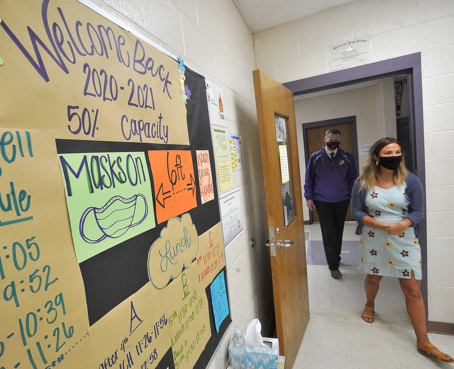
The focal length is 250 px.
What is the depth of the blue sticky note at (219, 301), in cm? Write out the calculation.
Edges: (223, 271), (217, 332)
True size ≈ 26.9 cm
Size in the image = √((223 - 217)² + (332 - 271)²) = 61 px
Depth = focal length · true size / size in the image = 250 · 26.9 / 61 = 110.2 cm
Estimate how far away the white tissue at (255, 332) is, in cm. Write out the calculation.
Edges: (256, 318), (256, 346)
True size ≈ 14.1 cm
Size in the image = 346 - 318 = 28 px
Depth = focal length · true size / size in the image = 250 · 14.1 / 28 = 125.9 cm
